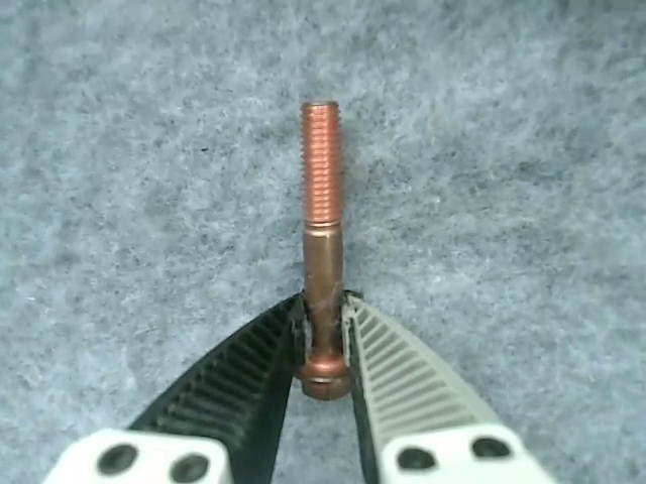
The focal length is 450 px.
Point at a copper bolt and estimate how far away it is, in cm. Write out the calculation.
Location: (323, 252)
Endpoints: (324, 102), (324, 399)
Size in pixels = 399 - 102 = 297 px
Physical size ≈ 7.5 cm
Depth = focal length · physical size / size in pixels = 450 · 7.5 / 297 = 11.4 cm
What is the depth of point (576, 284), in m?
0.119
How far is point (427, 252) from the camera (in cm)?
12.2
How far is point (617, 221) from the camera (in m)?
0.114
